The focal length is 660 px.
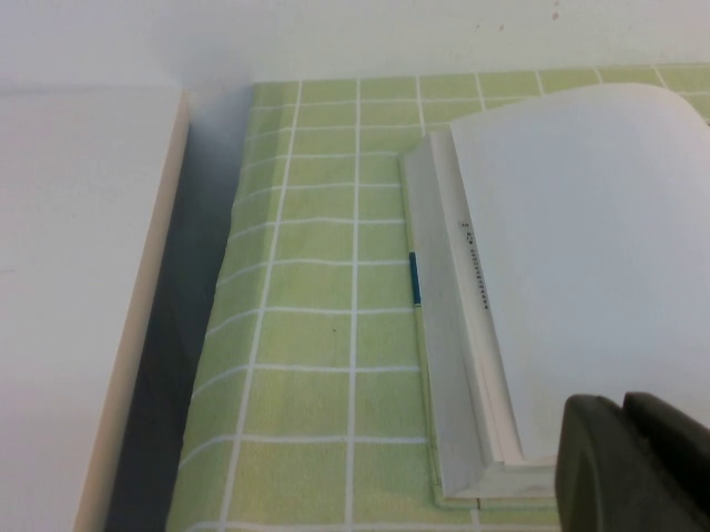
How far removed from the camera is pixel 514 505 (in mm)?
264

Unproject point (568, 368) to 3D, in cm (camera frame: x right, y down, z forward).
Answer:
(9.2, 4.3, 28.9)

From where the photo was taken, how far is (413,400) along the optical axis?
11.97 inches

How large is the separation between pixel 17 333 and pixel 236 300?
0.112m

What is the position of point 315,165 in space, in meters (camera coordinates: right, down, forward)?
(-0.028, -0.072, 0.462)

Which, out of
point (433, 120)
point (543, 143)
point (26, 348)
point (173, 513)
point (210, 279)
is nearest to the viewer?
point (173, 513)

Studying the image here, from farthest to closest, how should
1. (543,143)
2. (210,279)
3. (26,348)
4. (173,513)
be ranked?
(210,279), (543,143), (26,348), (173,513)

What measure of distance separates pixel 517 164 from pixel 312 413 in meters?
0.197

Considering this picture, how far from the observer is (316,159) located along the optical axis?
469 mm

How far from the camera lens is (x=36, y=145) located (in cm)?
49.9

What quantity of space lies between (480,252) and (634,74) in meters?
0.290

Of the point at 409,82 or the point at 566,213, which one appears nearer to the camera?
the point at 566,213

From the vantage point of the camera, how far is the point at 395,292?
361 millimetres

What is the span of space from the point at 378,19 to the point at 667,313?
0.331 m

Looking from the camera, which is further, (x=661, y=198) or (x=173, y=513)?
(x=661, y=198)

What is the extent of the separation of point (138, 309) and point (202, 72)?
0.859 feet

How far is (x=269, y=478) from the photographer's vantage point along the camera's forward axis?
27.5cm

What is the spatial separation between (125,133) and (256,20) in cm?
13.5

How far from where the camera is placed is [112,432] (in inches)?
12.34

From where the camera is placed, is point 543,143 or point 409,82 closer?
point 543,143

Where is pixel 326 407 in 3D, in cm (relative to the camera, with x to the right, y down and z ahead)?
(-1.3, 6.3, 30.2)

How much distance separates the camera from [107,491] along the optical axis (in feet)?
0.976

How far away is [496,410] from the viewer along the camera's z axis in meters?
0.273
